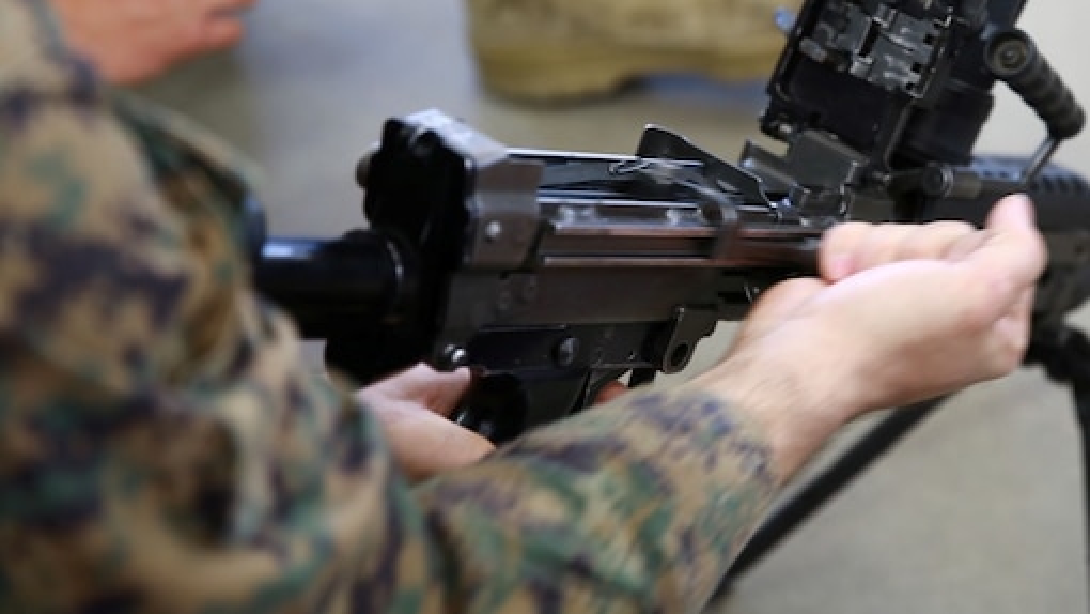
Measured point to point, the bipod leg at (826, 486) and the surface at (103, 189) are 0.66 metres apart.
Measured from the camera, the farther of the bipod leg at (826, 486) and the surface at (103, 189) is the bipod leg at (826, 486).
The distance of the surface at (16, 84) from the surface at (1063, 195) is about 0.64 metres.
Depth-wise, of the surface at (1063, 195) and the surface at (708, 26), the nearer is the surface at (1063, 195).
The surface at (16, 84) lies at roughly 0.85 metres from the camera.
